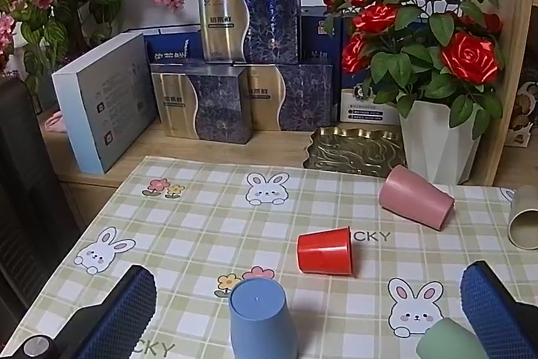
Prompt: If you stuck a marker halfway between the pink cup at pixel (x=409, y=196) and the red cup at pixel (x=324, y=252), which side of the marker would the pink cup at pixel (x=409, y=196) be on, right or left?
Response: Right.

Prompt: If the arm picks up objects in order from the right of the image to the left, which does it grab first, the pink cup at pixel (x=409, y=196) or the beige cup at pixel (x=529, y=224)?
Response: The beige cup.

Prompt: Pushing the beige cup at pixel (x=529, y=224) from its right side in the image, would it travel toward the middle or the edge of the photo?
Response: The middle.

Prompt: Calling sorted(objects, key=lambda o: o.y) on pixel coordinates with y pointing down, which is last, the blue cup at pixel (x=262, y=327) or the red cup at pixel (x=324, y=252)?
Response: The blue cup.

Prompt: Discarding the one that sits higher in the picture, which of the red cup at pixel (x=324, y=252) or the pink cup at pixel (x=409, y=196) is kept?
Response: The red cup.

